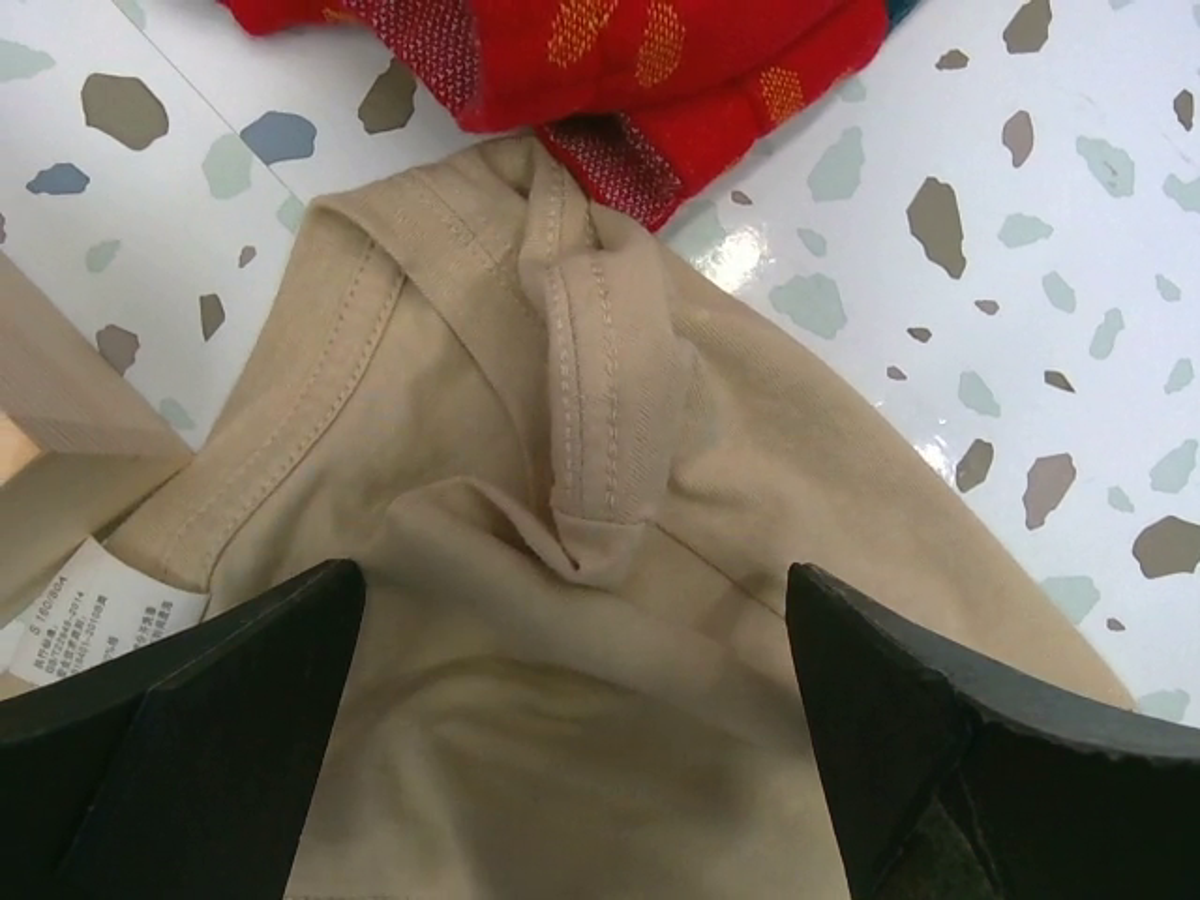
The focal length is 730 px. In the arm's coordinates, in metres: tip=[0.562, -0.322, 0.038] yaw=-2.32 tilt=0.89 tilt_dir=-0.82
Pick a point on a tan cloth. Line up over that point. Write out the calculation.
Tan cloth: at (572, 460)
Going straight down, the gripper lands at: (569, 571)
Gap right in the picture ≈ 0.000 m
Gap up in the picture ≈ 0.023 m
Picture right, in the arm's axes = (cos(yaw), sin(yaw)) = (cos(-2.32), sin(-2.32)) = (-0.681, -0.732)
Picture up, in the arm's axes = (-sin(yaw), cos(yaw)) = (0.732, -0.681)
Move = gap right × picture right + gap up × picture up = 0.000 × (-0.681, -0.732) + 0.023 × (0.732, -0.681) = (0.017, -0.016) m
New position = tip + move = (0.562, -0.322) + (0.017, -0.016) = (0.579, -0.338) m
Distance to move = √(0.017² + (-0.016)²) = 0.023 m
Already lined up (within 0.02 m)? 0.023 ≥ 0.02, so no
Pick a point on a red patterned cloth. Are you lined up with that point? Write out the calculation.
Red patterned cloth: at (647, 94)
Going straight down, the gripper lands at: (569, 571)
Gap right in the picture ≈ 0.012 m
Gap up in the picture ≈ 0.084 m
Picture right, in the arm's axes = (cos(yaw), sin(yaw)) = (cos(-2.32), sin(-2.32)) = (-0.681, -0.732)
Picture up, in the arm's axes = (-sin(yaw), cos(yaw)) = (0.732, -0.681)
Move = gap right × picture right + gap up × picture up = 0.012 × (-0.681, -0.732) + 0.084 × (0.732, -0.681) = (0.053, -0.066) m
New position = tip + move = (0.562, -0.322) + (0.053, -0.066) = (0.615, -0.388) m
Distance to move = √(0.053² + (-0.066)²) = 0.085 m
Lined up (within 0.02 m)? 0.085 ≥ 0.02, so no
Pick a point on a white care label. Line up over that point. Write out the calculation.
White care label: at (102, 610)
Going straight down, the gripper lands at: (569, 571)
Gap right in the picture ≈ -0.095 m
Gap up in the picture ≈ -0.008 m
Picture right, in the arm's axes = (cos(yaw), sin(yaw)) = (cos(-2.32), sin(-2.32)) = (-0.681, -0.732)
Picture up, in the arm's axes = (-sin(yaw), cos(yaw)) = (0.732, -0.681)
Move = gap right × picture right + gap up × picture up = -0.095 × (-0.681, -0.732) + (-0.008) × (0.732, -0.681) = (0.059, 0.075) m
New position = tip + move = (0.562, -0.322) + (0.059, 0.075) = (0.621, -0.247) m
Distance to move = √(0.059² + 0.075²) = 0.095 m
Already lined up (within 0.02 m)? 0.095 ≥ 0.02, so no
